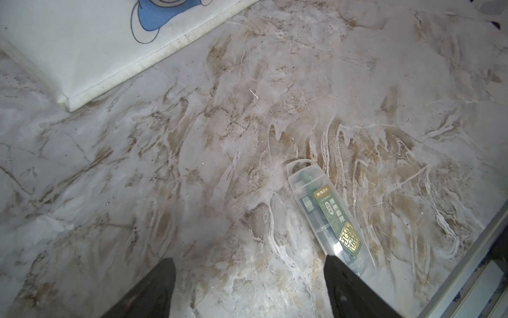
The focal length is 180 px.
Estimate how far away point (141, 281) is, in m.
0.075
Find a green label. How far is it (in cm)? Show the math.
Location: (346, 234)
Edge pixels: (330, 226), (347, 216)
Size in the image = sqrt((347 - 330)**2 + (226 - 216)**2) = 20 px
True size ~ 2.2 cm
Distance from the camera = focal length * true size / size in the image = 180 * 2.2 / 20 = 19.8 cm
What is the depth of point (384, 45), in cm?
28.9
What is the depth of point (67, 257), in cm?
16.8
